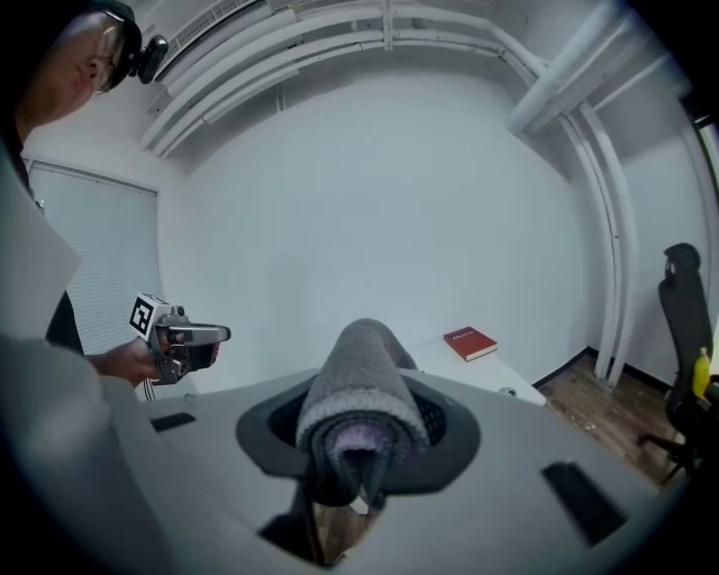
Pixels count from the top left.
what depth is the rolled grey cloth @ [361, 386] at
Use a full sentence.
The z-distance from the camera to the rolled grey cloth @ [361, 386] is 50 millimetres.
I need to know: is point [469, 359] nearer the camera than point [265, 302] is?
Yes
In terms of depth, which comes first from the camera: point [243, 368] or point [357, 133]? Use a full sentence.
Between point [243, 368] and point [357, 133], the one closer to the camera is point [357, 133].
